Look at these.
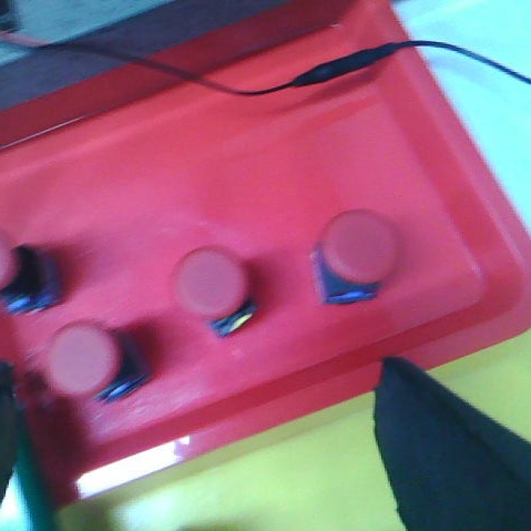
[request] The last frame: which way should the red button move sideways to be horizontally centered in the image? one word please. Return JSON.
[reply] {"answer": "left"}
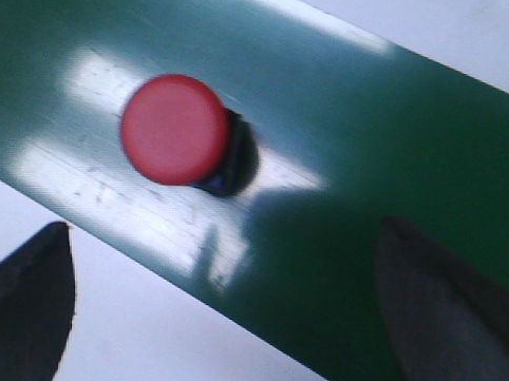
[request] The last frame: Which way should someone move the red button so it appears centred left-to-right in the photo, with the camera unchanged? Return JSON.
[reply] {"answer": "right"}
